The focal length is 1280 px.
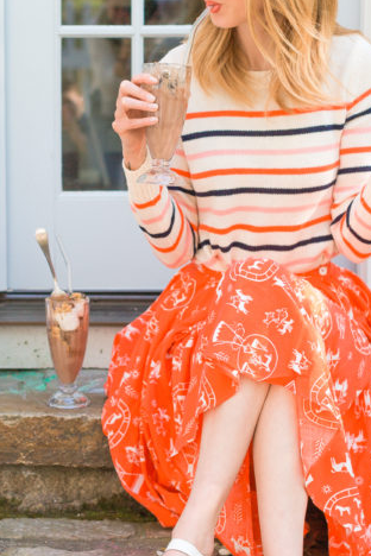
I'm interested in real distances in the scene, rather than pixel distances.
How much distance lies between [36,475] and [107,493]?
15 cm

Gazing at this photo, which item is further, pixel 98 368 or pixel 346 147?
pixel 98 368

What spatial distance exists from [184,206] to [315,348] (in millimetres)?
444

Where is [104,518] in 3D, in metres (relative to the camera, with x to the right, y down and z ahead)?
(-0.17, 0.49, 2.61)

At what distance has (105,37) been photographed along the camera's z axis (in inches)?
118

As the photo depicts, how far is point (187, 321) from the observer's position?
2322mm

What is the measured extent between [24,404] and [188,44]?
83 cm

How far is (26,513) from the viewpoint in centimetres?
262

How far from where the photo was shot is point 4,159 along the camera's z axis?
2.98 metres

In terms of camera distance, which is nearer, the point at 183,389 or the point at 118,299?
the point at 183,389

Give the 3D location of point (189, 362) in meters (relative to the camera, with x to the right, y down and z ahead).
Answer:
(0.01, 0.15, 2.28)

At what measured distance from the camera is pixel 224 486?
207 cm

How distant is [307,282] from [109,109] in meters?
0.95

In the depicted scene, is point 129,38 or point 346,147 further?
point 129,38

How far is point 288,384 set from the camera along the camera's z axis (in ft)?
6.82

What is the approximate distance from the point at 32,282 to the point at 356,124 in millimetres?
1028

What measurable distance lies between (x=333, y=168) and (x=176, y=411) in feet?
1.72

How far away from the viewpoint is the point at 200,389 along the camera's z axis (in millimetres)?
2089

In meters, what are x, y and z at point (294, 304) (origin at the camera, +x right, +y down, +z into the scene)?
(0.18, 0.04, 2.11)

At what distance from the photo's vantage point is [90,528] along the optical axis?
254cm

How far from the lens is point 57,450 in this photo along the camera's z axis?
2.58 metres
